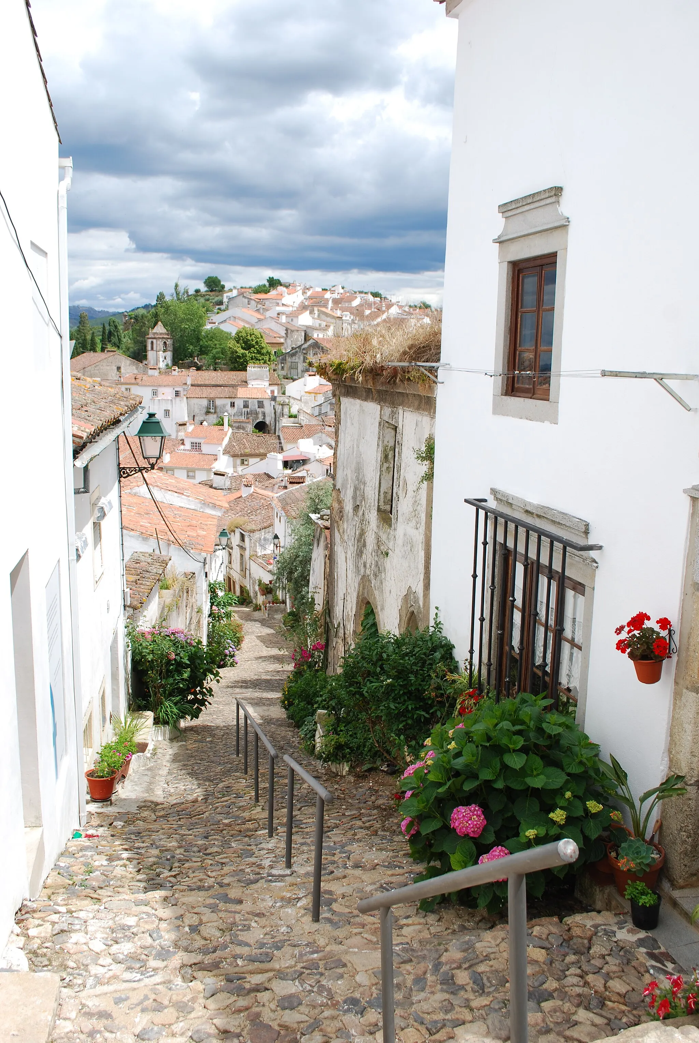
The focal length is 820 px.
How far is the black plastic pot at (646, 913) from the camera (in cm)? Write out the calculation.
Opposite edges: (655, 893), (655, 928)
Actual size ~ 18.2 cm
Apparent size = 928 - 893 = 35 px
Depth = focal length * actual size / apparent size = 820 * 18.2 / 35 = 426.4 cm
